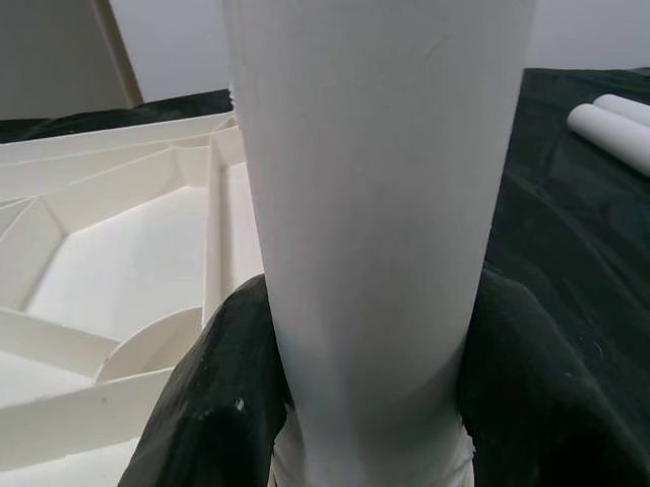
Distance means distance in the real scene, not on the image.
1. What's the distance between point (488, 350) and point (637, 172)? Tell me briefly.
Estimated: 33 centimeters.
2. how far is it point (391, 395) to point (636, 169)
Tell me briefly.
Just about 34 centimeters.
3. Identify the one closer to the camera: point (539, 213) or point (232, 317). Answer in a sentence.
The nearer one is point (232, 317).
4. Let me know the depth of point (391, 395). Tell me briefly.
Around 6 centimeters.
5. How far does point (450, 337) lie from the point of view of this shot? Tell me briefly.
Roughly 6 centimeters from the viewpoint.
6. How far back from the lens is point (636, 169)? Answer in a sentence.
Point (636, 169) sits about 31 centimeters away.
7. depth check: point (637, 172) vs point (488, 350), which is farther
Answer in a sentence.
Point (637, 172), it's more distant.
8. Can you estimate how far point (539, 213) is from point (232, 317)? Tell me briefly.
About 27 centimeters.
